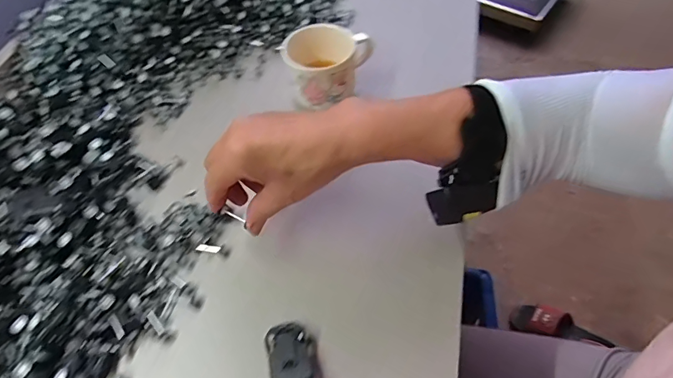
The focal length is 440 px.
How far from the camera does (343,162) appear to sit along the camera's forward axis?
309 mm

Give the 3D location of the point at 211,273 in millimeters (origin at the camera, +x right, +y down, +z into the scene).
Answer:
(-106, 72, 373)

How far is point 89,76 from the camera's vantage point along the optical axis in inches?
18.88

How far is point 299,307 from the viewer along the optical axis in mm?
362

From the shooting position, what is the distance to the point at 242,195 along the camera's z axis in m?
0.369

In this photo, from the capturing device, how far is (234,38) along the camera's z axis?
1.774ft

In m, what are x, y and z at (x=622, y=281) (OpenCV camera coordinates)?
(0.726, 0.235, 1.112)

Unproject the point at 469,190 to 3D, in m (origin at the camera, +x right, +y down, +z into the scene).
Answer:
(0.105, 0.001, 0.346)

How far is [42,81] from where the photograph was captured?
1.620ft

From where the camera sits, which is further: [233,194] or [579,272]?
[579,272]

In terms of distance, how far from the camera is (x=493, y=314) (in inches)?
26.18

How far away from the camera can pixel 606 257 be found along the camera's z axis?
3.663 feet

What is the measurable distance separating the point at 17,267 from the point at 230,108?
0.848 ft

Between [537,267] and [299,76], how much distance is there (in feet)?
3.231

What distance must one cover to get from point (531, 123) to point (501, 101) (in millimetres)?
28

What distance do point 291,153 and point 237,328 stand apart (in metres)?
0.152

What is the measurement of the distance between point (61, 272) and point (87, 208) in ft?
0.194

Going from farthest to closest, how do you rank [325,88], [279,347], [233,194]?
[325,88], [233,194], [279,347]

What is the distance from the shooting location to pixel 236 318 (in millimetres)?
352

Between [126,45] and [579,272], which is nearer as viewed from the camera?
[126,45]

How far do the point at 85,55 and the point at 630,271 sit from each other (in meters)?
1.249

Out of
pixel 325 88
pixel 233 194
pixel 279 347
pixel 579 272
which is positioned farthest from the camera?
pixel 579 272

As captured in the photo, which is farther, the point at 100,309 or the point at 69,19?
the point at 69,19
